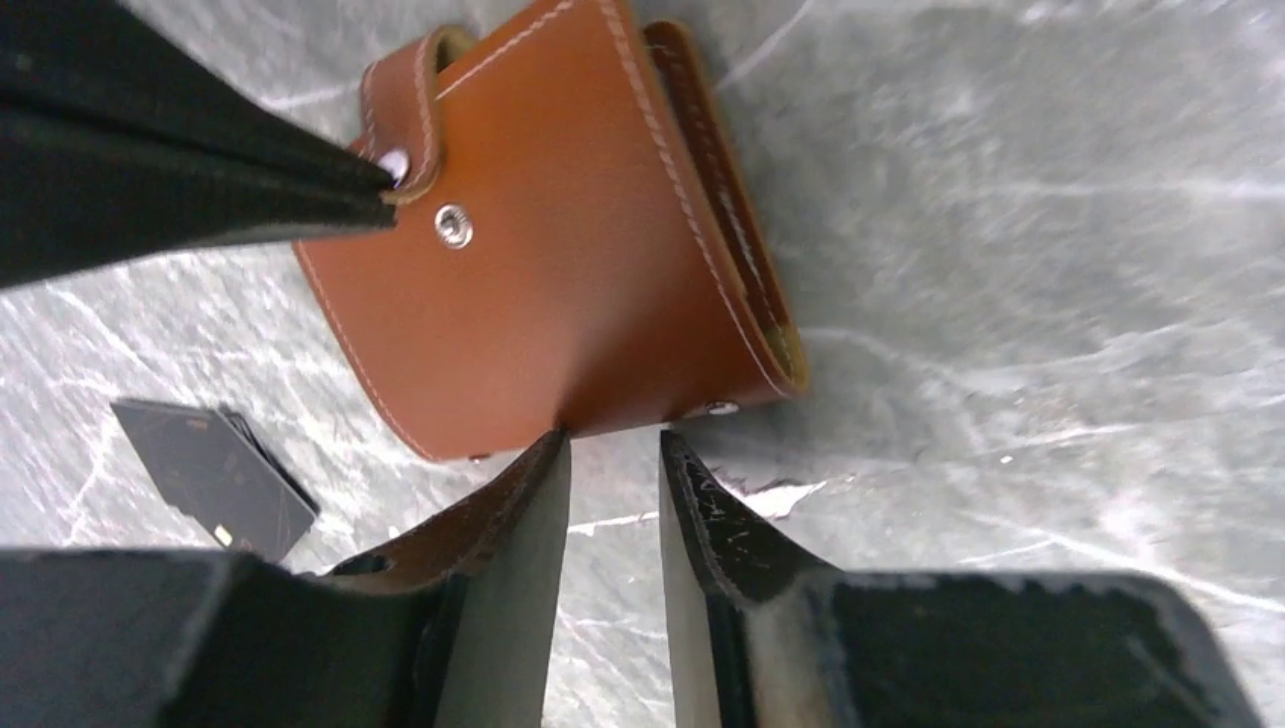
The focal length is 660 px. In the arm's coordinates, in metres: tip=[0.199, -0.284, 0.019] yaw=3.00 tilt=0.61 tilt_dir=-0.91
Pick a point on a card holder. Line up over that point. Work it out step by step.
Card holder: pixel (559, 302)
Going straight down, the gripper lands at: (616, 442)
Gap right in the image ≈ -0.008 m
Gap up in the image ≈ 0.035 m
Image right, in the arm's axes = (cos(yaw), sin(yaw)) = (cos(3.00), sin(3.00)) = (-0.990, 0.141)
Image up, in the arm's axes = (-sin(yaw), cos(yaw)) = (-0.141, -0.990)
Move = gap right × image right + gap up × image up = -0.008 × (-0.990, 0.141) + 0.035 × (-0.141, -0.990) = (0.003, -0.036) m
Target = tip + move = (0.199, -0.284) + (0.003, -0.036) = (0.202, -0.320) m
Distance to move = √(0.003² + (-0.036)²) = 0.036 m
Lined up to begin with (within 0.02 m)? 0.036 ≥ 0.02, so no
